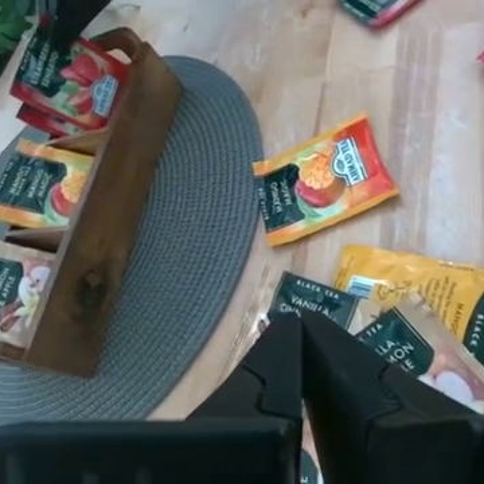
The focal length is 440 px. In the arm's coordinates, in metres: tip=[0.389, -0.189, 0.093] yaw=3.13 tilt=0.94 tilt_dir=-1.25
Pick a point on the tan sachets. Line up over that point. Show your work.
Tan sachets: pixel (410, 354)
Going straight down, the gripper lands at: (371, 394)
Error right in the picture ≈ 0.020 m
Error up in the picture ≈ 0.012 m
Picture right, in the arm's axes = (cos(yaw), sin(yaw)) = (cos(3.13), sin(3.13)) = (-1.000, 0.012)
Picture up, in the arm's axes = (-sin(yaw), cos(yaw)) = (-0.012, -1.000)
Move = error right * picture right + error up * picture up = 0.020 * (-1.000, 0.012) + 0.012 * (-0.012, -1.000) = (-0.020, -0.012) m
Goal = tip + move = (0.389, -0.189) + (-0.020, -0.012) = (0.369, -0.201) m
Length of the move = sqrt((-0.020)^2 + (-0.012)^2) = 0.023 m
Already lined up (within 0.02 m)? 0.023 >= 0.02, so no
